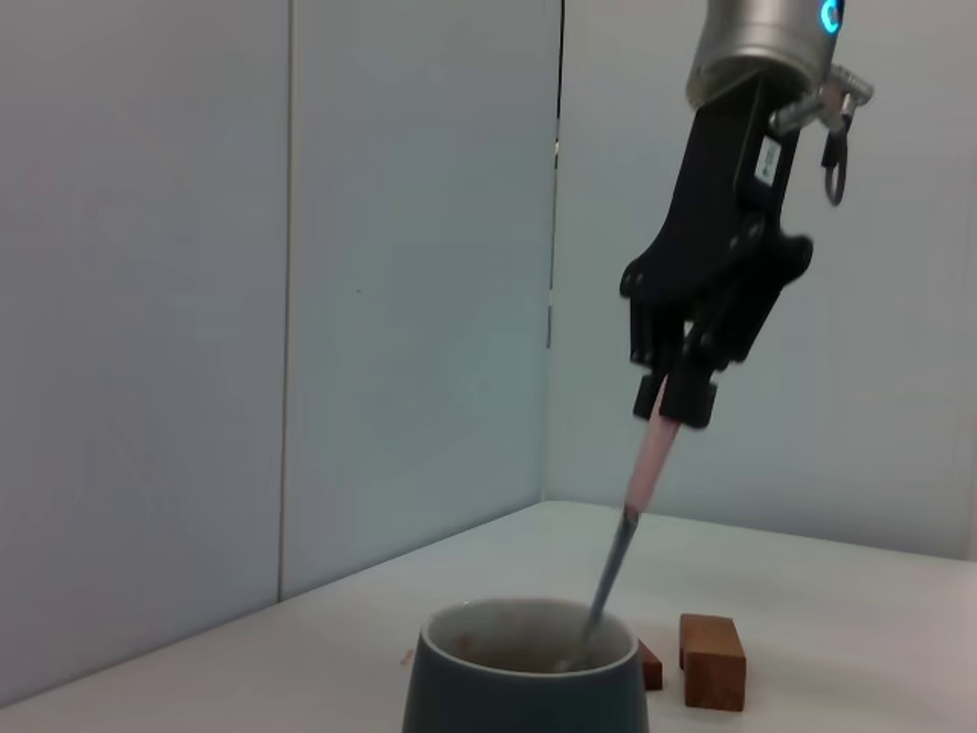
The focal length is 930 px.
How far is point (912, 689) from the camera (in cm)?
52.2
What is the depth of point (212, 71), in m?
0.559
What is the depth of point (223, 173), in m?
0.572
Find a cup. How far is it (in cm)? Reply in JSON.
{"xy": [490, 655], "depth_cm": 36.4}
